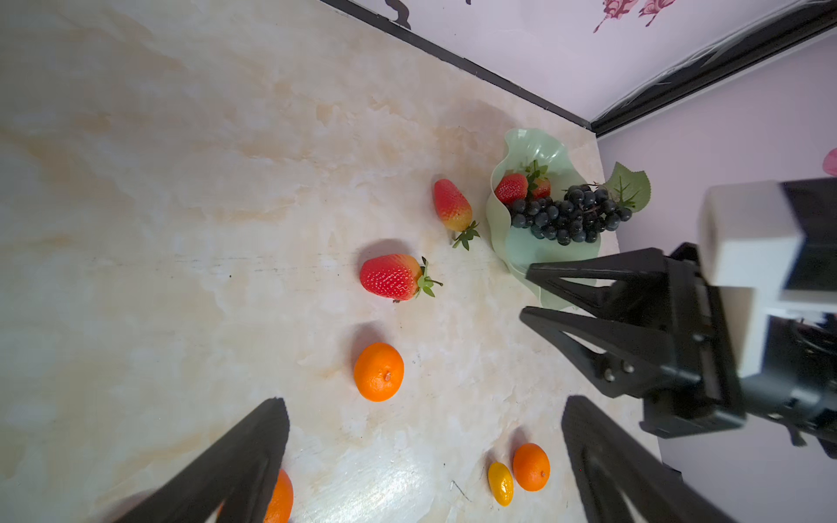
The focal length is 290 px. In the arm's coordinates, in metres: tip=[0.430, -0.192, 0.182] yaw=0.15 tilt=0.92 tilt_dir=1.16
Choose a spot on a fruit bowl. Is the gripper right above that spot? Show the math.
Fruit bowl: at (530, 144)
Spot straight below the gripper: (295, 371)
Error right in the image ≈ 0.258 m
Error up in the image ≈ 0.255 m
Image right, in the arm's axes = (cos(yaw), sin(yaw)) = (cos(0.15), sin(0.15)) = (0.989, 0.149)
Image up, in the arm's axes = (-sin(yaw), cos(yaw)) = (-0.149, 0.989)
Move = error right · image right + error up · image up = 0.258 · (0.989, 0.149) + 0.255 · (-0.149, 0.989) = (0.217, 0.291) m
Target = tip + move = (0.430, -0.192) + (0.217, 0.291) = (0.647, 0.099) m
Length of the move = √(0.217² + 0.291²) = 0.363 m
Lined up (within 0.02 m)? 0.363 ≥ 0.02, so no
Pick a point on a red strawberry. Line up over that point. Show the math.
Red strawberry: at (512, 186)
Spot straight below the gripper: (295, 371)
Error right in the image ≈ 0.242 m
Error up in the image ≈ 0.202 m
Image right, in the arm's axes = (cos(yaw), sin(yaw)) = (cos(0.15), sin(0.15)) = (0.989, 0.149)
Image up, in the arm's axes = (-sin(yaw), cos(yaw)) = (-0.149, 0.989)
Move = error right · image right + error up · image up = 0.242 · (0.989, 0.149) + 0.202 · (-0.149, 0.989) = (0.209, 0.236) m
Target = tip + move = (0.430, -0.192) + (0.209, 0.236) = (0.639, 0.044) m
Length of the move = √(0.209² + 0.236²) = 0.315 m
Already lined up (within 0.02 m)? 0.315 ≥ 0.02, so no
